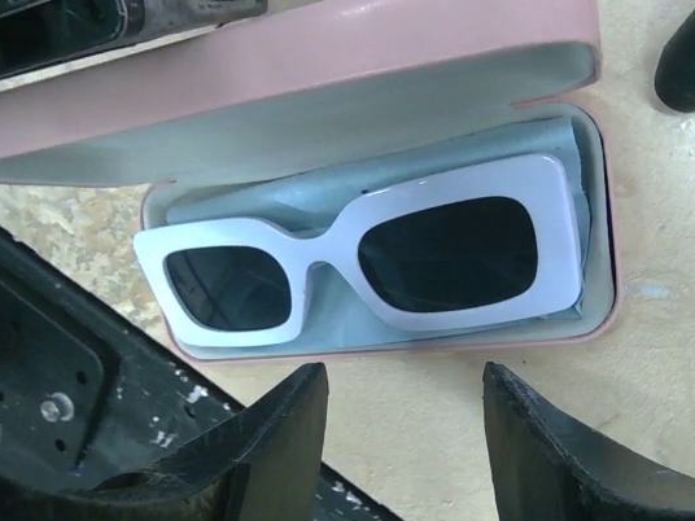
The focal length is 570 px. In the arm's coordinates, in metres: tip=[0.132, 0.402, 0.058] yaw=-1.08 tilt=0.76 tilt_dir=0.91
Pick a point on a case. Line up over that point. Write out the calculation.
Case: at (379, 73)
Where the gripper would land: (452, 366)
Gap right in the image ≈ 0.011 m (measured parallel to the ground, though from here the point appears left of the landing spot)
Gap up in the image ≈ 0.074 m
Image right, in the arm's axes = (cos(yaw), sin(yaw)) = (cos(-1.08), sin(-1.08)) = (0.471, -0.882)
Image up, in the arm's axes = (-sin(yaw), cos(yaw)) = (0.882, 0.471)
Move = gap right × image right + gap up × image up = 0.011 × (0.471, -0.882) + 0.074 × (0.882, 0.471) = (0.070, 0.025) m
Target = tip + move = (0.132, 0.402) + (0.070, 0.025) = (0.202, 0.427) m
Length of the move = √(0.070² + 0.025²) = 0.074 m
Lined up to begin with (within 0.02 m)? 0.074 ≥ 0.02, so no
